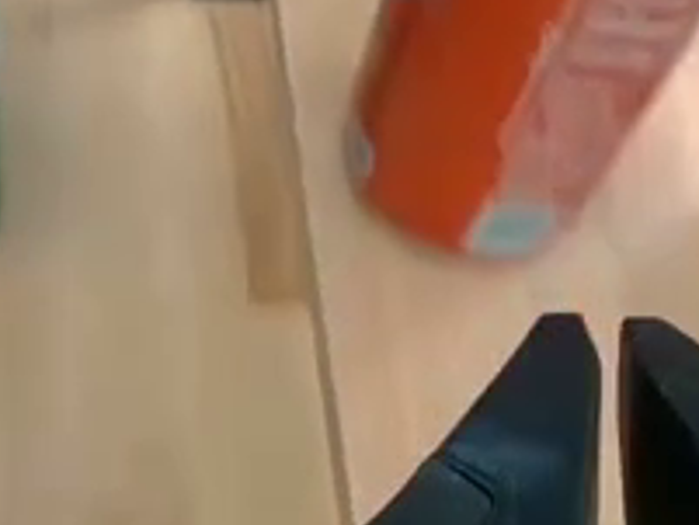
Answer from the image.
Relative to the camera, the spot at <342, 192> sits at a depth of 279 mm.
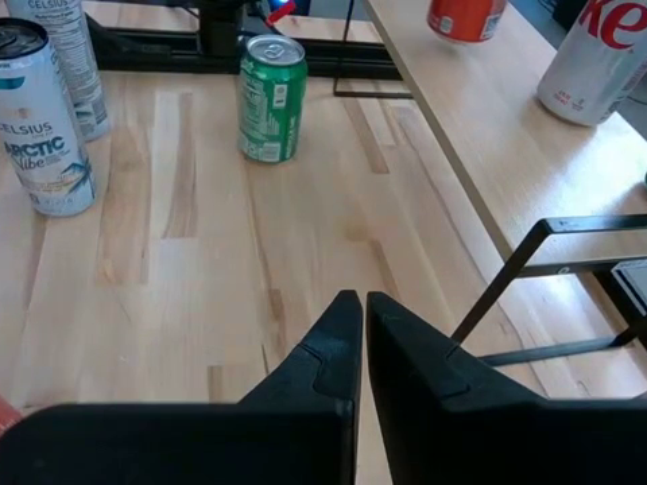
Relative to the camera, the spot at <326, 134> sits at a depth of 544 mm.
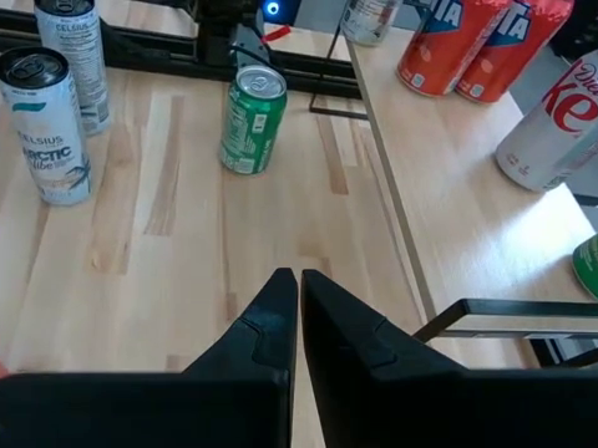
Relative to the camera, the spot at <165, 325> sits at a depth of 375 mm.
